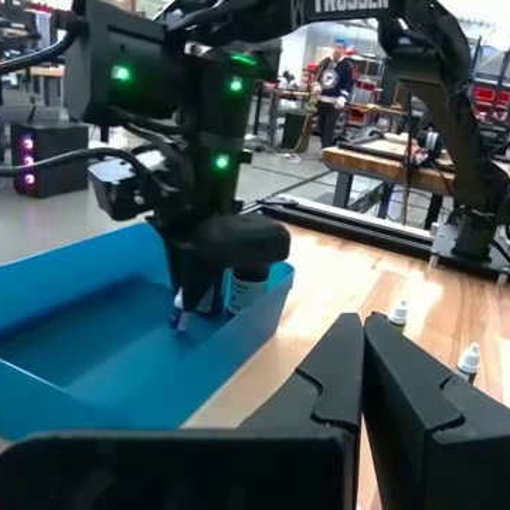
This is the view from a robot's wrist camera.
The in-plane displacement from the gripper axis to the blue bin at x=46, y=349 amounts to 9.4 inches to the left and 5.5 inches down.
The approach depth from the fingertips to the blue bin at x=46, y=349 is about 8.9 inches.
